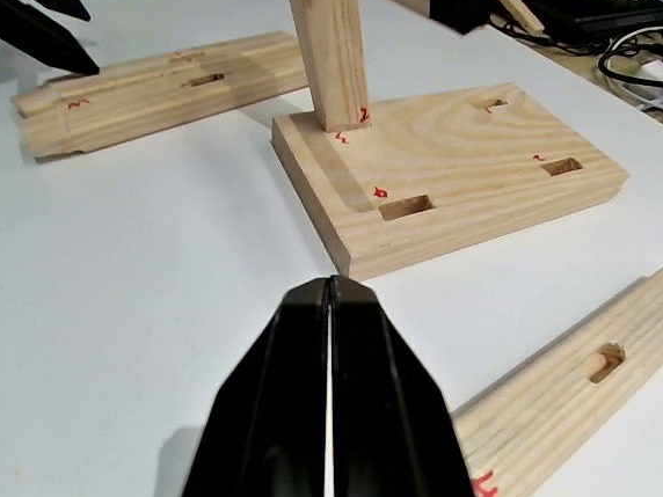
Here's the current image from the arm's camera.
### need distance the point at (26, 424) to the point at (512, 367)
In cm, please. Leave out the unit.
22.8

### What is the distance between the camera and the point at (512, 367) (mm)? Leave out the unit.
183

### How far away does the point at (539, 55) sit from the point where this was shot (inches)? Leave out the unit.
17.4

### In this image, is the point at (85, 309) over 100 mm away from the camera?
yes

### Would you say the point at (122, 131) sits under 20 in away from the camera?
yes

